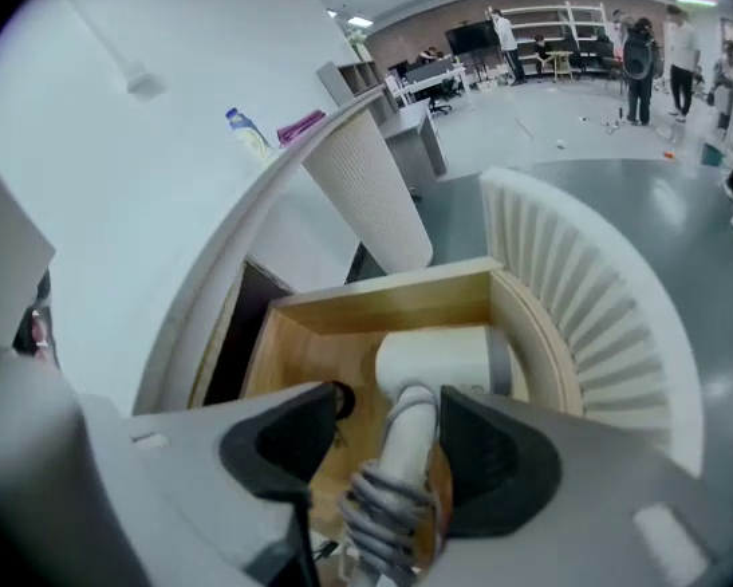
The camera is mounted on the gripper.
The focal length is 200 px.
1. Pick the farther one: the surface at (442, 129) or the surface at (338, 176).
The surface at (442, 129)
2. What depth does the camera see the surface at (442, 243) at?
~1037 mm
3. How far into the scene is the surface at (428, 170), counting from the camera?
~1297 mm
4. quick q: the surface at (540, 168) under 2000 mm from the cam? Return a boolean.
True
